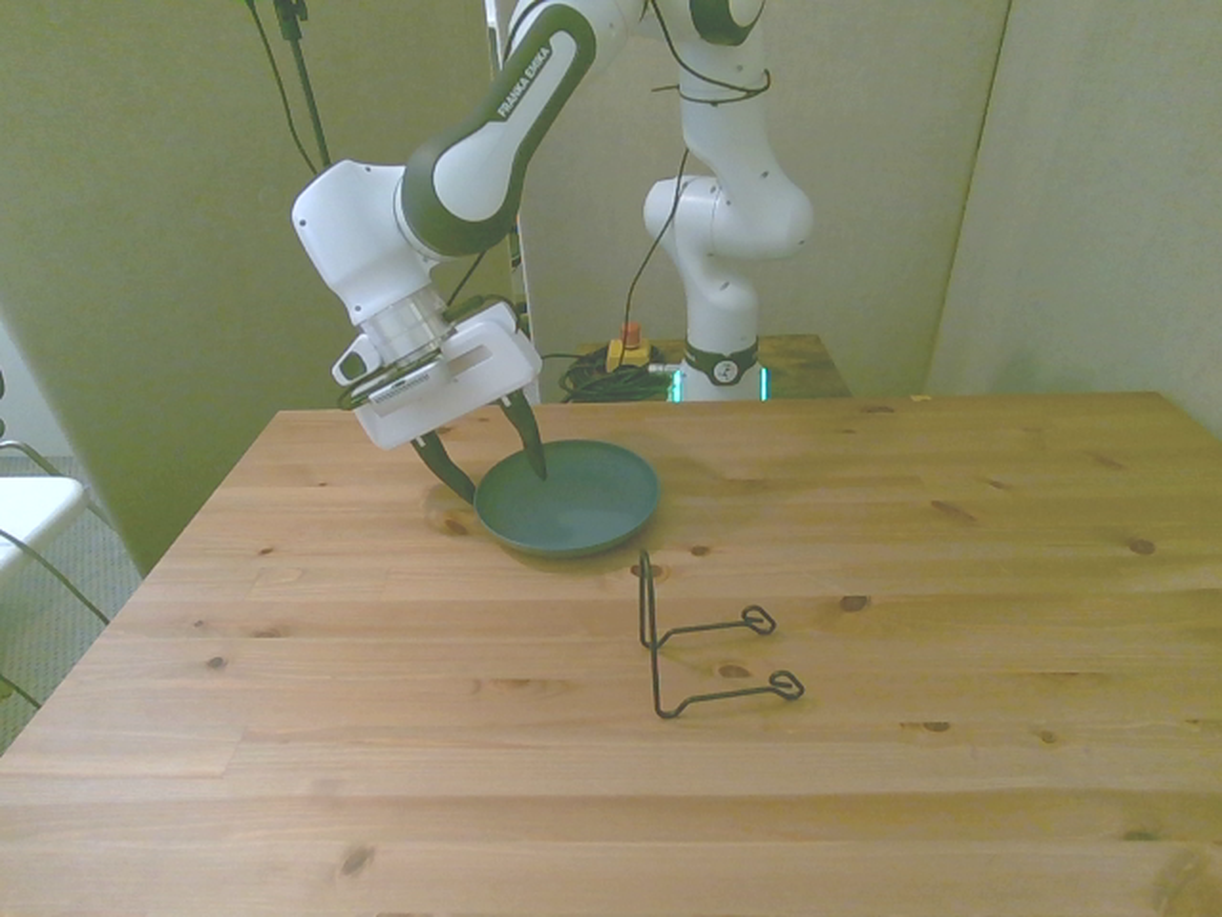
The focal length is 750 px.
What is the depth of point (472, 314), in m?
0.72
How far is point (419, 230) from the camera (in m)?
0.63
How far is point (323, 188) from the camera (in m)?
0.66
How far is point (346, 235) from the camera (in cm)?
66.8
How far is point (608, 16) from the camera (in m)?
0.72
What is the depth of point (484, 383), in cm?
73.4
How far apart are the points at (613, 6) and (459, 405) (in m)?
0.41
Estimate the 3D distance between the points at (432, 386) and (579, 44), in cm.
34.3
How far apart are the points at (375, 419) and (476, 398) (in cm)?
11.5
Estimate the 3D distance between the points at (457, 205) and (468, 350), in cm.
14.9
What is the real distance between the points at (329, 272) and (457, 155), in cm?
16.6
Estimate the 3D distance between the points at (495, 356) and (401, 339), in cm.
8.8
